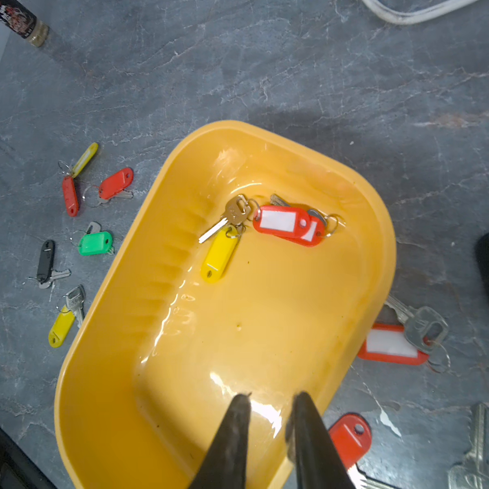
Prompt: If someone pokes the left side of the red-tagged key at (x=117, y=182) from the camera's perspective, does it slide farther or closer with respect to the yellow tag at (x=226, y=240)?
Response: Closer.

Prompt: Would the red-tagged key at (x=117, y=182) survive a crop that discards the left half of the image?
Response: No.

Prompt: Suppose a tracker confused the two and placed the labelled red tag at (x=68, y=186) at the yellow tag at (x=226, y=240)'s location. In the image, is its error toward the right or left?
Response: Right.

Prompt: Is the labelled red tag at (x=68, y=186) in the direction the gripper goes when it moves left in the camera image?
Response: Yes.

